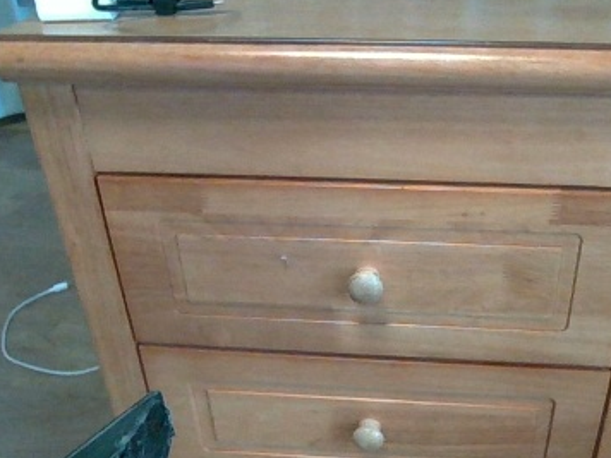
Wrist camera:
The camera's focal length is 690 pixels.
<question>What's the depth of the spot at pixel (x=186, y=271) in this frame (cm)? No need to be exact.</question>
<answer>52 cm</answer>
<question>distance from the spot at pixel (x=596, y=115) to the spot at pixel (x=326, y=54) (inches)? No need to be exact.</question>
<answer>7 in</answer>
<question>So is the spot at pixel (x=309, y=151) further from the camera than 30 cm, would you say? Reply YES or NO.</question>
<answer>YES</answer>
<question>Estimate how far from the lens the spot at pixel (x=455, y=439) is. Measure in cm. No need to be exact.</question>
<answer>56 cm</answer>
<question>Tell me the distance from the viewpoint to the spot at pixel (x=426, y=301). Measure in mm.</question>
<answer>489 mm</answer>
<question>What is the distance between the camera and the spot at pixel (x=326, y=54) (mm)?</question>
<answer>408 mm</answer>
